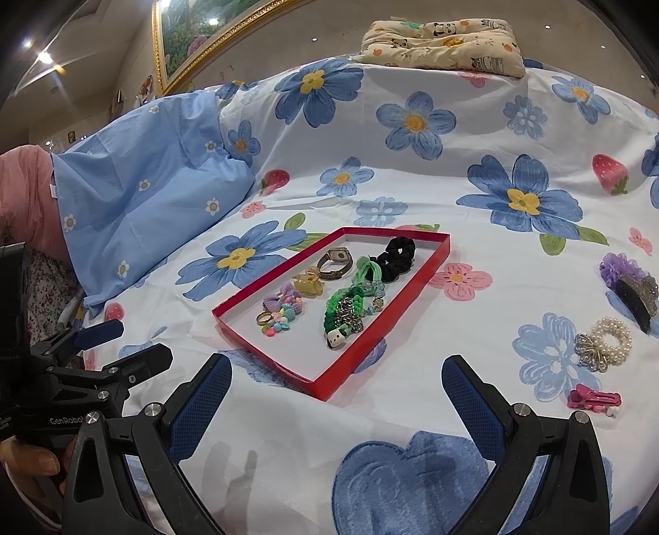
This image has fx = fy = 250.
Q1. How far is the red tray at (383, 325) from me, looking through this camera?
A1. 9.2 inches.

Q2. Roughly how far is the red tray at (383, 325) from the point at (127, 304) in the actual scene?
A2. 20.5 inches.

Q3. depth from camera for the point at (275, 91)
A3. 22.7 inches.

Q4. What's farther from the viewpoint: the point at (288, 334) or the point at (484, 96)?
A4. The point at (484, 96).

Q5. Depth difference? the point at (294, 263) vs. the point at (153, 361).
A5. 11.1 inches.

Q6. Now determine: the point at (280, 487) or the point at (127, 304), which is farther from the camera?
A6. The point at (127, 304).

